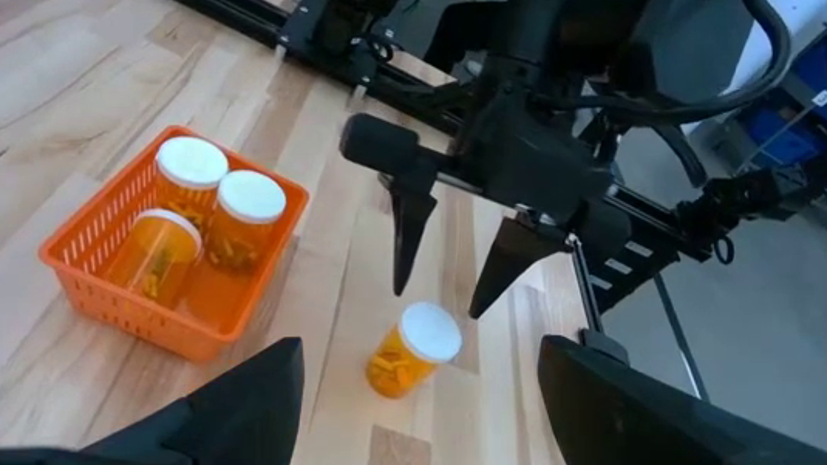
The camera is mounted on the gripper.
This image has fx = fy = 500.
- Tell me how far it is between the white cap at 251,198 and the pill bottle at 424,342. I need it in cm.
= 15.0
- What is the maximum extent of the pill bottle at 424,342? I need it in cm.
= 7.8
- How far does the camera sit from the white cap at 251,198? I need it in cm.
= 33.6
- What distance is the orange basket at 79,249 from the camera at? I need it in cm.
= 28.9
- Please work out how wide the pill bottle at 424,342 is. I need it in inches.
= 1.5
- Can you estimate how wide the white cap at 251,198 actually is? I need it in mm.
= 44
